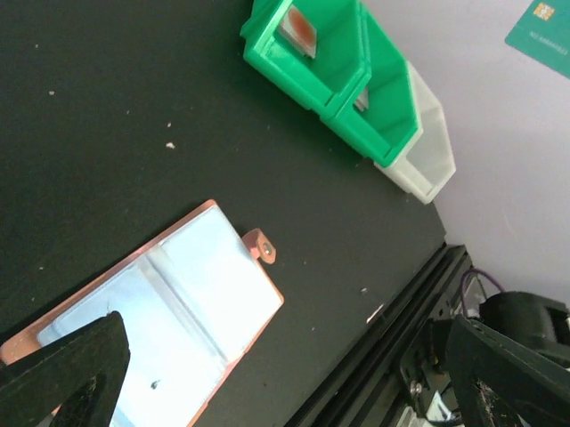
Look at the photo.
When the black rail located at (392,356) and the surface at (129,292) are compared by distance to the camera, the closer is the surface at (129,292).
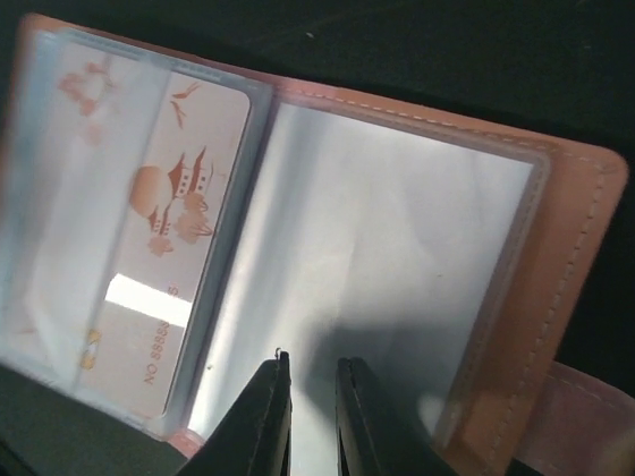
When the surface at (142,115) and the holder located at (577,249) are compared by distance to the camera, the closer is the holder located at (577,249).
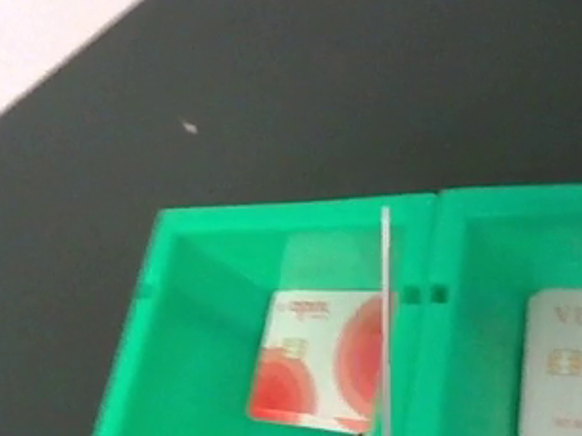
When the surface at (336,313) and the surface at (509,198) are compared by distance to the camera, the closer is the surface at (509,198).
